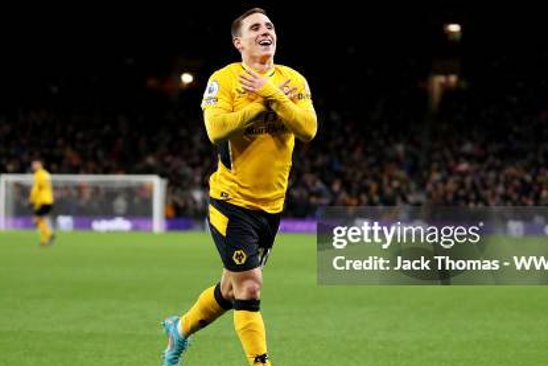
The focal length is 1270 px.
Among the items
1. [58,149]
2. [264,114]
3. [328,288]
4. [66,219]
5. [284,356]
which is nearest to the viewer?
[264,114]

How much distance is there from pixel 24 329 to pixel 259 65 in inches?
216

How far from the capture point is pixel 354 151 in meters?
44.1

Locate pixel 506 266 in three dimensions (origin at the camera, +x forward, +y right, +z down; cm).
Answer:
(2086, 378, 135)

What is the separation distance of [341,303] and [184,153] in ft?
97.8

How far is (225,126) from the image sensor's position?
296 inches

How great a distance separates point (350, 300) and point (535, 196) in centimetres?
2365

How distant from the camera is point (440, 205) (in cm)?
3928

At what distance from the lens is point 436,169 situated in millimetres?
41948

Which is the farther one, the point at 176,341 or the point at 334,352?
the point at 334,352

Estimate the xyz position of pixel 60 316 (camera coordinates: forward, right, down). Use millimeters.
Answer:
(13656, -2295, 1431)

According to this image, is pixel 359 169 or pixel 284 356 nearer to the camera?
pixel 284 356

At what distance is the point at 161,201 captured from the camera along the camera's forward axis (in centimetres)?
3886

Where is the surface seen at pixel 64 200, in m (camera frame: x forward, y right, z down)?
(37.91, -6.26, 0.51)

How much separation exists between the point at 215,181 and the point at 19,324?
17.9ft

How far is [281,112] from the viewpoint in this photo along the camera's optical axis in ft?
24.5

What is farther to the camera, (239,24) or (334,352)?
(334,352)

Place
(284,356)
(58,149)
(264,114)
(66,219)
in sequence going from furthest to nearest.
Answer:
1. (58,149)
2. (66,219)
3. (284,356)
4. (264,114)

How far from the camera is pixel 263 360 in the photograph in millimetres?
7560

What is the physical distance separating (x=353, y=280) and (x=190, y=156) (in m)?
26.1

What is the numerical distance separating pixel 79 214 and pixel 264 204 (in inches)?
1219

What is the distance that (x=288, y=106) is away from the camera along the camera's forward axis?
7.48 metres

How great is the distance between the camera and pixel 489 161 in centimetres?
4230
